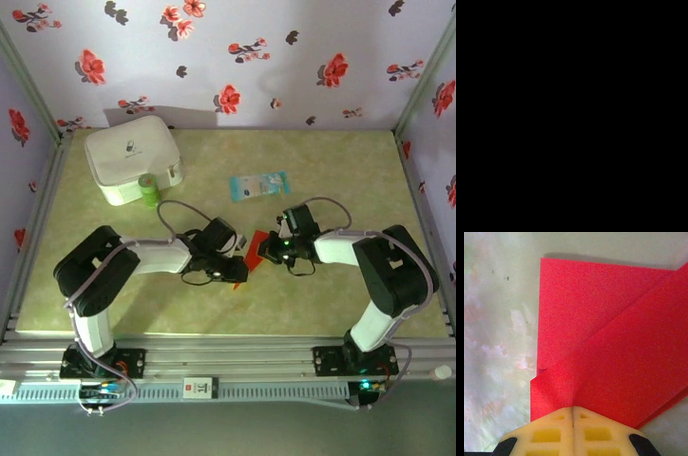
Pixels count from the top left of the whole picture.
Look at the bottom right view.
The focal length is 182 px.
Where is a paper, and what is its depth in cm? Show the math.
Position in the image: (614, 334)
Endpoints: (623, 265), (623, 423)
Apparent size = 423 - 265 = 158 px
Real size ≈ 5.9 cm
Depth = focal length * real size / apparent size = 182 * 5.9 / 158 = 6.8 cm
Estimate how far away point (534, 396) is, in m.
0.110
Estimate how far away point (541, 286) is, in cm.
8.4
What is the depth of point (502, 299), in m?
0.114
